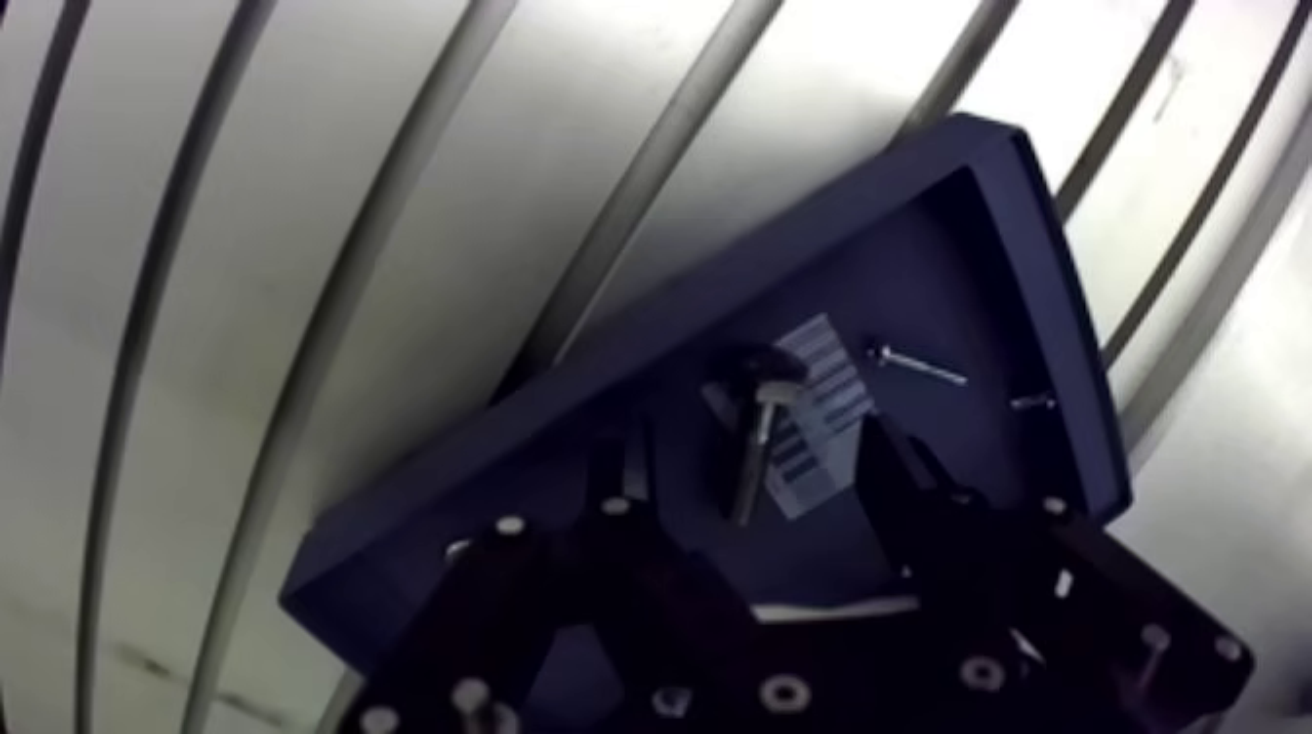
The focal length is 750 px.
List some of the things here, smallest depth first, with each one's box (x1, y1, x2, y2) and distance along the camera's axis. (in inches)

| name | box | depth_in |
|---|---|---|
| dark blue tray | [283, 117, 1130, 672] | 6.8 |
| silver screw | [867, 344, 968, 387] | 6.9 |

